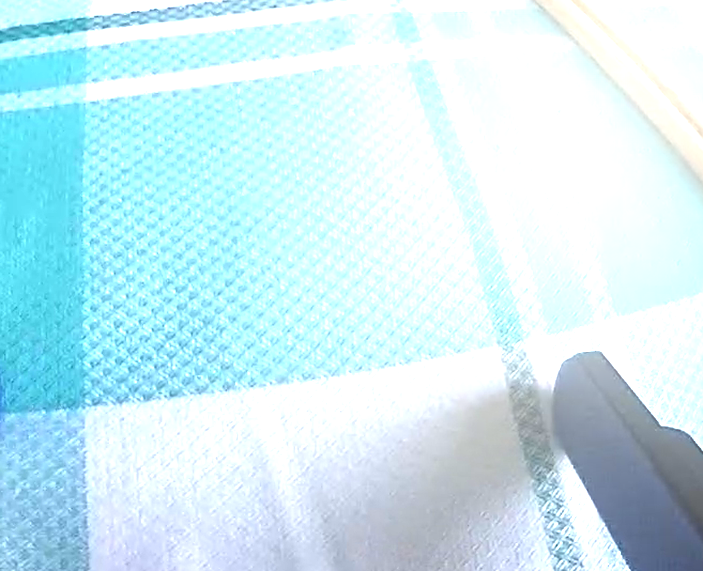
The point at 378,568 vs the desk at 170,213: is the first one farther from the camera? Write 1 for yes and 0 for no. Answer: 0
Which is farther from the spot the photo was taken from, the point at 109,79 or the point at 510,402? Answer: the point at 109,79
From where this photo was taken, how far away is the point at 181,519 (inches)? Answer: approx. 4.1 inches
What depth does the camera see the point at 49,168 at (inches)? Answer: approx. 5.1 inches
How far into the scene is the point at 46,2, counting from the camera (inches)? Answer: approx. 5.9 inches
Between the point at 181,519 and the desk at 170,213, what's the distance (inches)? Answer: approx. 2.4 inches
